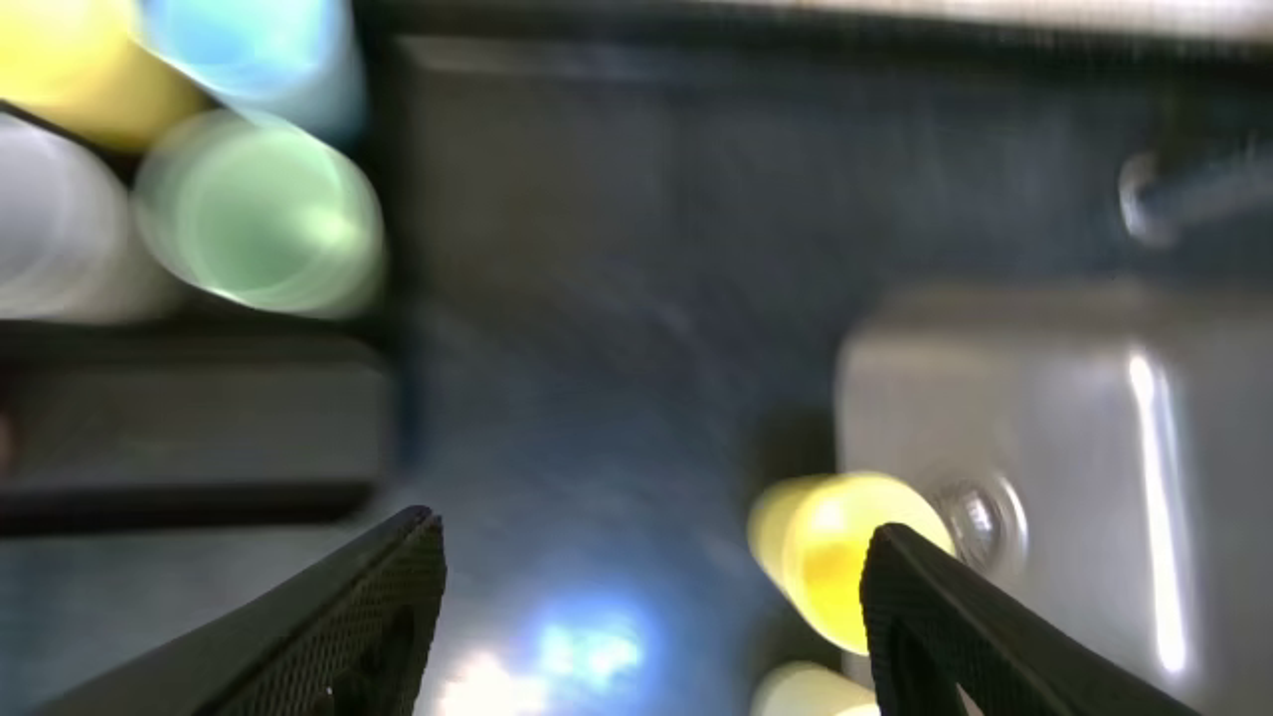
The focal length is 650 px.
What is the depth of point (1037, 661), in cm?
6.1
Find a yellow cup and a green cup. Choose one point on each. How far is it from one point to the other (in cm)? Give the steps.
Yellow cup: pixel (816, 520), depth: about 29.3 cm
Green cup: pixel (259, 209), depth: about 27.1 cm
Offset across the image: about 27.8 cm
Depth offset = 29.3 - 27.1 = 2.2 cm
Total distance = sqrt(offset across the image^2 + depth offset^2) = sqrt(27.8^2 + 2.2^2) = 27.9 cm
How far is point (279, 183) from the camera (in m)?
0.270
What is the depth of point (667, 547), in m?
0.353
